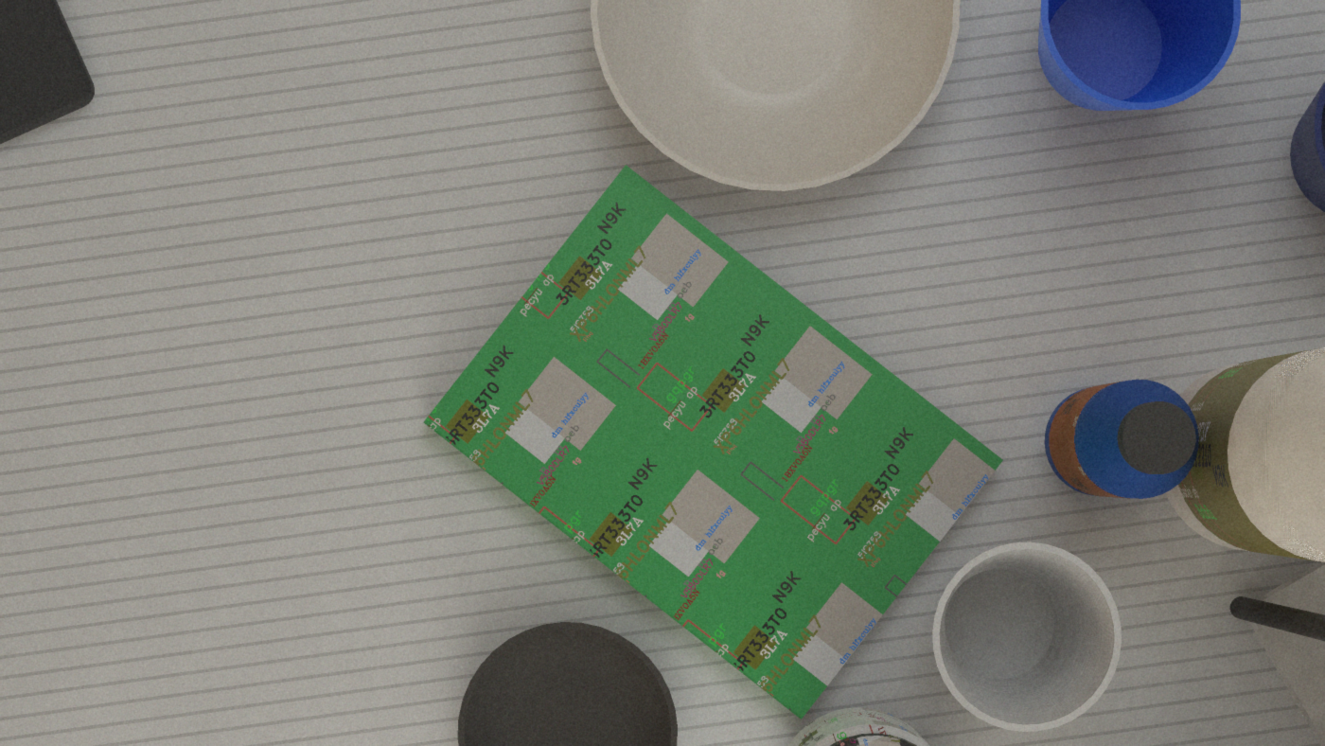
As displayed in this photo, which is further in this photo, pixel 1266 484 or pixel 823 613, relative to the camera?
pixel 823 613

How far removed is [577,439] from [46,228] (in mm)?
268

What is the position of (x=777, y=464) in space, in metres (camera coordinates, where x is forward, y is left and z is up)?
(1.240, -0.053, -0.042)

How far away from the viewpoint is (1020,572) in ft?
4.092

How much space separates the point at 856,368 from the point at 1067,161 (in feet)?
0.461

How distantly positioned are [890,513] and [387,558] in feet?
0.767

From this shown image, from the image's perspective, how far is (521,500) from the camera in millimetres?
1256

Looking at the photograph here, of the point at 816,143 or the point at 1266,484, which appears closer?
the point at 1266,484

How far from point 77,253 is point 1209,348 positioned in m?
0.530

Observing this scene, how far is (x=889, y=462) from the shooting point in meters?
1.240

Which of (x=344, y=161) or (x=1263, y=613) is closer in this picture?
(x=1263, y=613)

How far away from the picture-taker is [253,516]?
1.256m

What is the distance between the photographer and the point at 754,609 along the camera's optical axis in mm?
1238

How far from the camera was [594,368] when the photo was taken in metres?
1.242

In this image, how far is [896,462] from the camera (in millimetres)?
1240

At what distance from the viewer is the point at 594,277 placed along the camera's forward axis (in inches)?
48.94

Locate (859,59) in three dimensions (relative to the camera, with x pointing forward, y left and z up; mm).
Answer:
(1259, -92, 146)
